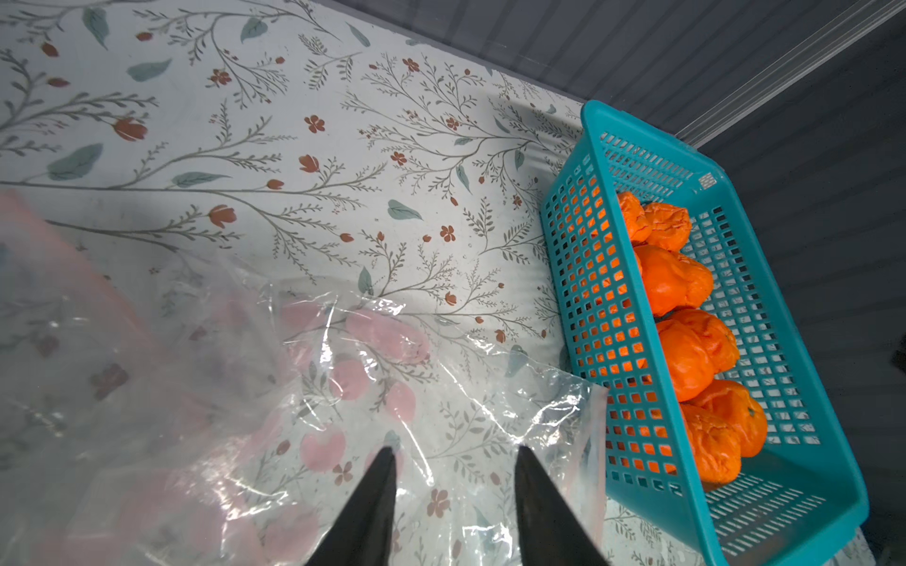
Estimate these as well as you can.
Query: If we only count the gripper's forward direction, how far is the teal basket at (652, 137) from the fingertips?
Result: 298 millimetres along the approach axis.
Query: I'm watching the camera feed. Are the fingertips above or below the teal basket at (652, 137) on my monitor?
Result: In the shot, the fingertips are below the teal basket at (652, 137).
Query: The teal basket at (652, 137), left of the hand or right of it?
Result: My answer: right.
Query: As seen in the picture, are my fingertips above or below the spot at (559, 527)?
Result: The fingertips appear above the spot at (559, 527) in the picture.
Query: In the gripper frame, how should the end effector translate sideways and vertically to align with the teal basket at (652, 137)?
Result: Move 208 millimetres right and 64 millimetres up.
